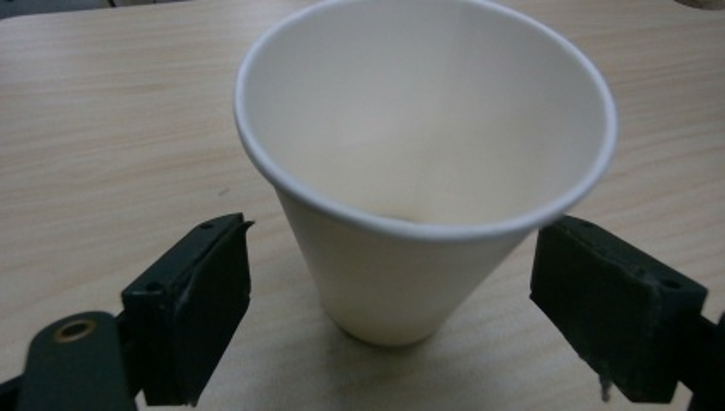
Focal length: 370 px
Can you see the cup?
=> yes
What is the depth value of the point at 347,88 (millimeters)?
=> 109
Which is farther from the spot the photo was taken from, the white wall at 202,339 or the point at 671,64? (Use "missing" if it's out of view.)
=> missing
